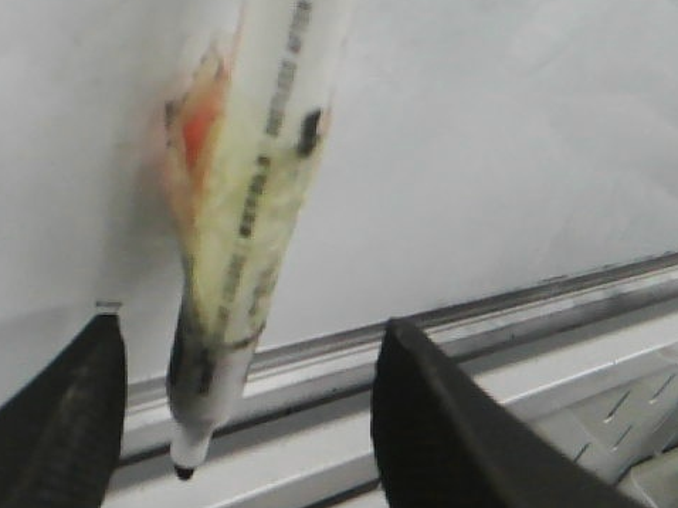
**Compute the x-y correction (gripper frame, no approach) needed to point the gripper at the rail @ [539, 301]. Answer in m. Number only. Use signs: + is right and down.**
[0.090, 0.045]

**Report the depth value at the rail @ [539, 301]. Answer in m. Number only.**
0.220

